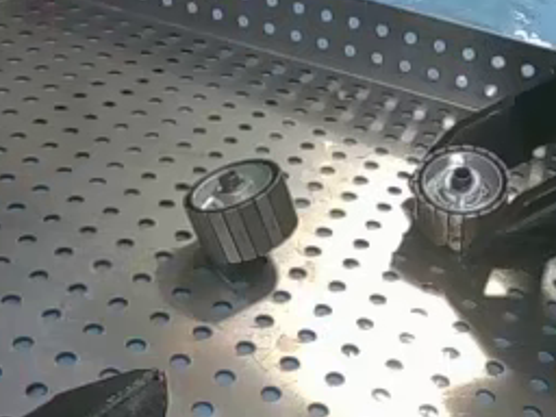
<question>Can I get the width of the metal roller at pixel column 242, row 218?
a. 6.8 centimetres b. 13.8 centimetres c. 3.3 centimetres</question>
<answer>c</answer>
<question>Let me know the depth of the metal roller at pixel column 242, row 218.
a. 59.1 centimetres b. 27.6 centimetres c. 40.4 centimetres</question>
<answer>b</answer>
